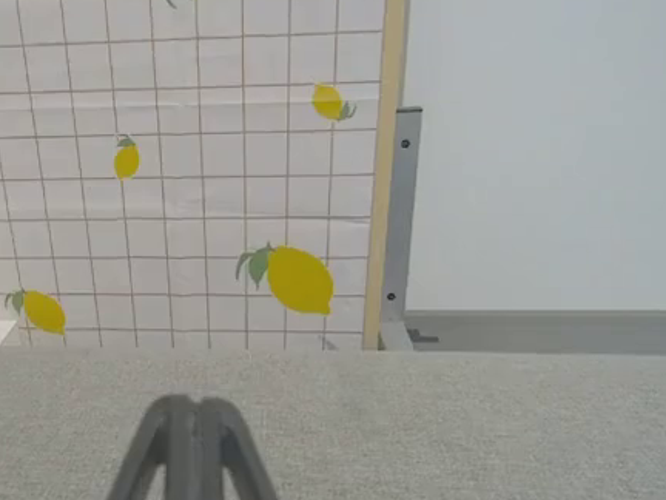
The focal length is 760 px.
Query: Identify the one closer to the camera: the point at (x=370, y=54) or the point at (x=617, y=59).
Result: the point at (x=370, y=54)
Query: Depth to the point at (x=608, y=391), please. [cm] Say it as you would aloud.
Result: forty-three centimetres
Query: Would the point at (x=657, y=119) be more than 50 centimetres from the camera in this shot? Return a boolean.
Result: true
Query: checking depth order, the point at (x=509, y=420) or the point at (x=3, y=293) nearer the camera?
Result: the point at (x=509, y=420)
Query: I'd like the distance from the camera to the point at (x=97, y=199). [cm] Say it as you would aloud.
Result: ninety-one centimetres
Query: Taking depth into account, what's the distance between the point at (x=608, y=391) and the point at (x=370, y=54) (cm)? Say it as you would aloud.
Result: fifty-four centimetres
